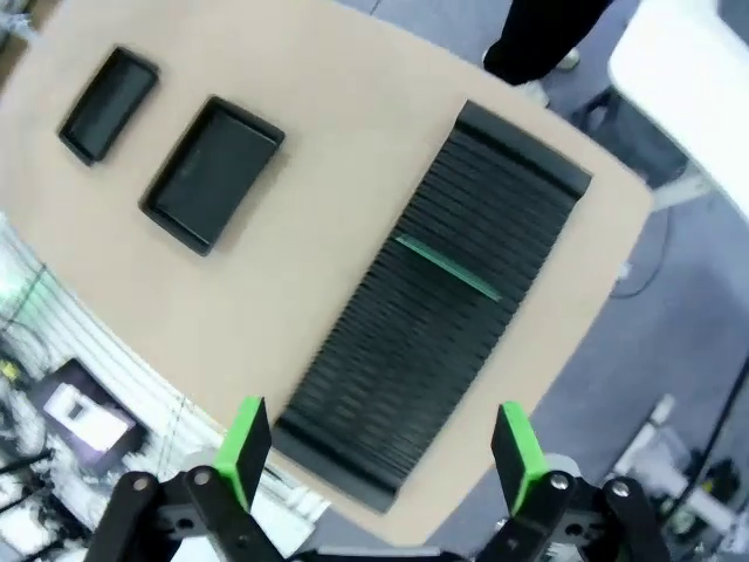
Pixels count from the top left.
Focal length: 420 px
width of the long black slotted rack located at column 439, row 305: 17.4 centimetres
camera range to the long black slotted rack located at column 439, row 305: 48.5 centimetres
